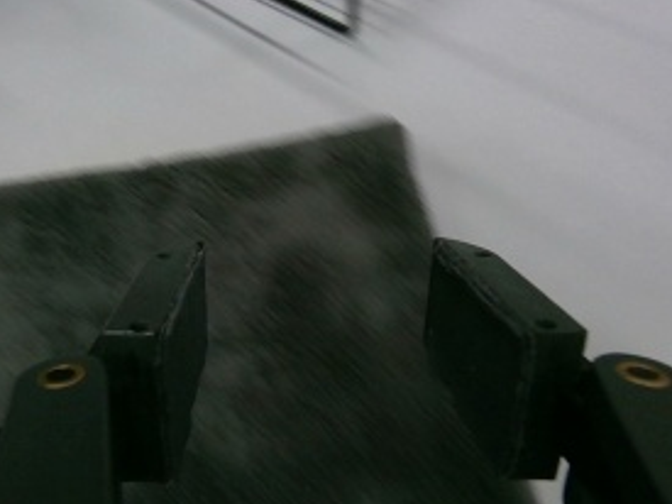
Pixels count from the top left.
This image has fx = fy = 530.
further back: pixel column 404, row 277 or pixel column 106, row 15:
pixel column 106, row 15
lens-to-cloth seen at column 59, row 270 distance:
17 cm
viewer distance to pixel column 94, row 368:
7 cm
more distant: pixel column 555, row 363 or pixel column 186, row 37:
pixel column 186, row 37
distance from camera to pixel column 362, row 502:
13 cm
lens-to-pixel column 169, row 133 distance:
22 cm
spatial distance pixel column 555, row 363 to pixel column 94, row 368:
6 cm
